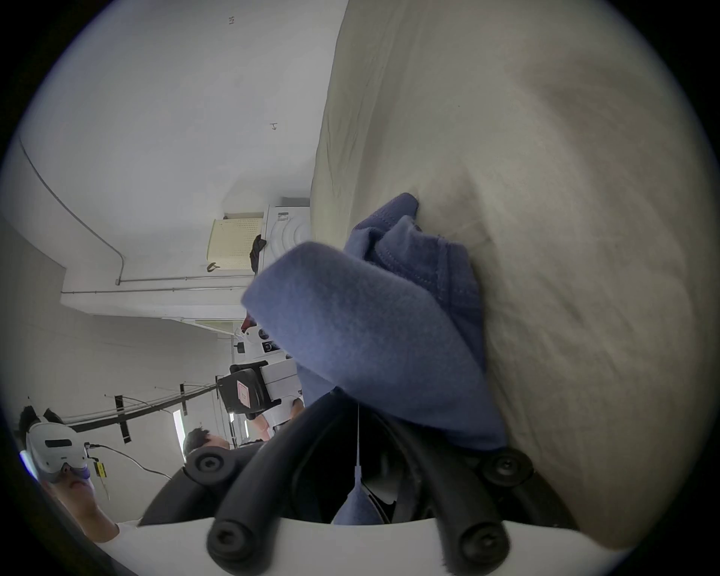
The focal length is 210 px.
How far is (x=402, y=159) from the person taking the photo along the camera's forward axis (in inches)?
3.96

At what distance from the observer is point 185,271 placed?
6.498 feet

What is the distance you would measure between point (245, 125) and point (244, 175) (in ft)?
1.347

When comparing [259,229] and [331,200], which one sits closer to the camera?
[331,200]

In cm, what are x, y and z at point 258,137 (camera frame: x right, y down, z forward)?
(-58.3, -86.4, 93.2)

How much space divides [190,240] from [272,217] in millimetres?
1222

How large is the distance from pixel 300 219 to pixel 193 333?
4583 millimetres

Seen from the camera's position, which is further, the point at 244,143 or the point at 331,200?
the point at 244,143

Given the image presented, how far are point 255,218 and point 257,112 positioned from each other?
3.000 ft

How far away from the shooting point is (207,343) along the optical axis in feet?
14.028

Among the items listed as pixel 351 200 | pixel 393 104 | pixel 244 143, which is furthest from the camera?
pixel 244 143

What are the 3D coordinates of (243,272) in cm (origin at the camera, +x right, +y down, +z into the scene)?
(-131.7, -18.2, 216.8)

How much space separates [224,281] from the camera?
214.7 centimetres

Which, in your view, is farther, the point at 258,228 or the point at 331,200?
the point at 258,228

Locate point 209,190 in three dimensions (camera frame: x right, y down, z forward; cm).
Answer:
(-112.8, -73.1, 122.1)

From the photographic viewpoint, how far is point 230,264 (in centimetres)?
151.4

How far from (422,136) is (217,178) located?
1.634 metres

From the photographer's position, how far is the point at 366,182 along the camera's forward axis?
0.164m

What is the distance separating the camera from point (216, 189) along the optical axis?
1.234 meters

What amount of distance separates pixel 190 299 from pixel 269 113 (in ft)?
7.577

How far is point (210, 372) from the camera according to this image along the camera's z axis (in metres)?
4.166

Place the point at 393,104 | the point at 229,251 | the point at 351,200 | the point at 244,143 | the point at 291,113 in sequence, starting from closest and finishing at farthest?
the point at 393,104
the point at 351,200
the point at 291,113
the point at 244,143
the point at 229,251

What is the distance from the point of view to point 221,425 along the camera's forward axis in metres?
3.767
